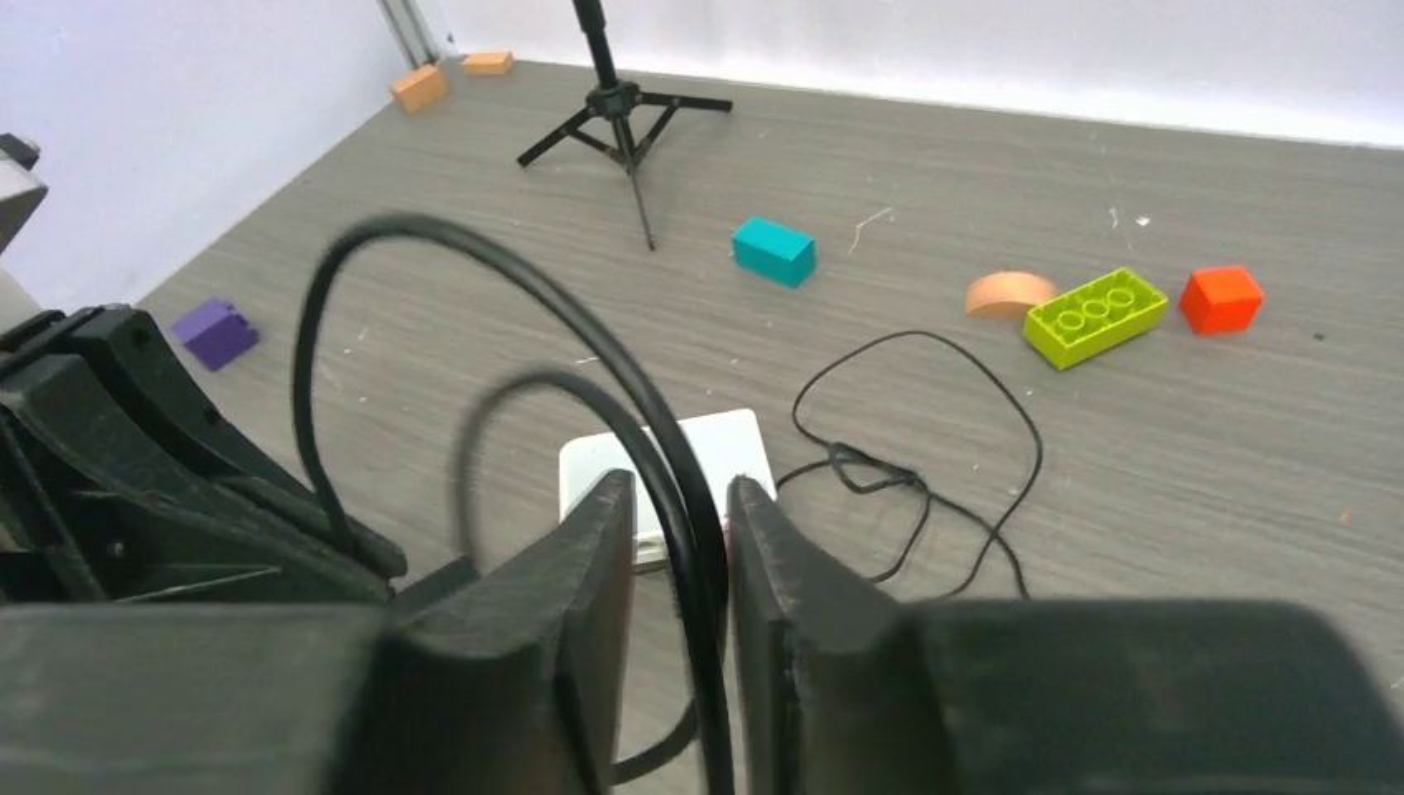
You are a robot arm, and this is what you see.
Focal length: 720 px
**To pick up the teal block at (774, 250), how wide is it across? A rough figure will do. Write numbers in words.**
four centimetres

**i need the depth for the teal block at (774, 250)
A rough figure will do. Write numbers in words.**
forty-five centimetres

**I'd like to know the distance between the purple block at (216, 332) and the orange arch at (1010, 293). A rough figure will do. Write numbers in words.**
fifty-three centimetres

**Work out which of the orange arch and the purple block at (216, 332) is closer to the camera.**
the orange arch

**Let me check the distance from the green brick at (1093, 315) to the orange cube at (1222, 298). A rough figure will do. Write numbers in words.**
six centimetres

